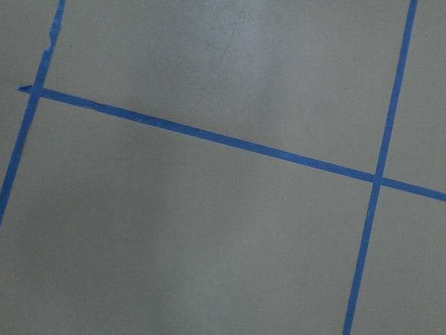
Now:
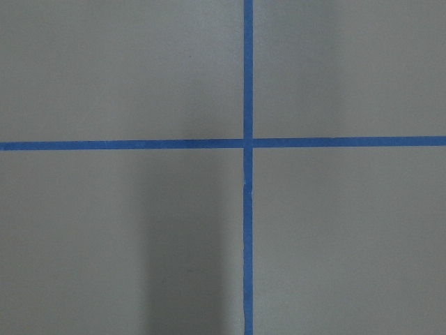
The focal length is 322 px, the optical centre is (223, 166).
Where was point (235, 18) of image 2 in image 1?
[390, 68]
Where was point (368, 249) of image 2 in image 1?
out of view
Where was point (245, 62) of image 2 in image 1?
[390, 109]
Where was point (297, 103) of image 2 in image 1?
[422, 156]
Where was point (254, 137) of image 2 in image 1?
[383, 175]
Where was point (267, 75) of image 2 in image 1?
[404, 125]
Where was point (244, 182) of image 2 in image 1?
[368, 213]
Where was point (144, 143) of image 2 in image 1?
[288, 155]
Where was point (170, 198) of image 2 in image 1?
[301, 212]
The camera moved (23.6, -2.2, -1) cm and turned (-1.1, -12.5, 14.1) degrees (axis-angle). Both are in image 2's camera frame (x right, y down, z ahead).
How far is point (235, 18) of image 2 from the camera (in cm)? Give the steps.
In image 1: (390, 68)
Lens distortion: small
Corrected for the turn = (390, 68) rotated by (1.1, 12.5, -14.1) degrees = (457, -7)
Parallax in x = 457 - 235 = 222 px
Pixels from centre = 457 - 223 = 234 px
Depth = (focal length * move right - pixels from centre * move ahead) / parallax = (322 * 23.6 - 234 * (-1)) / 222 = (7599.2 - (-234)) / 222 = 7833.2 / 222 = 35.3 cm
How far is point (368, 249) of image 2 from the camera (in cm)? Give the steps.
In image 1: out of view, so can't triangulate
Estimated depth ≈ 33.4 cm
